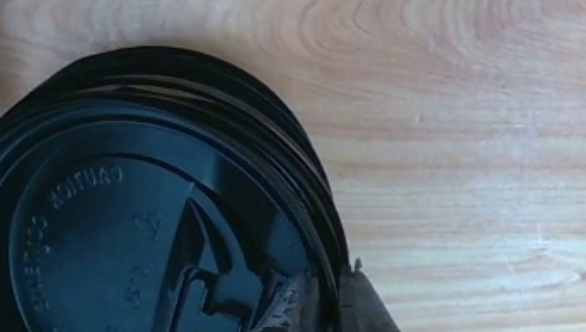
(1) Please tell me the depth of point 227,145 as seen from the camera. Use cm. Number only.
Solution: 15.1
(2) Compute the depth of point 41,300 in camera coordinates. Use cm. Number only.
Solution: 16.5
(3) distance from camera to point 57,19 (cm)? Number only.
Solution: 21.6
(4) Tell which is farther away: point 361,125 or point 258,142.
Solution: point 361,125
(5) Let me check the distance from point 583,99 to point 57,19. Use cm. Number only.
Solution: 15.8
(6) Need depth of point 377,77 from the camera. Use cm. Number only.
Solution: 22.0
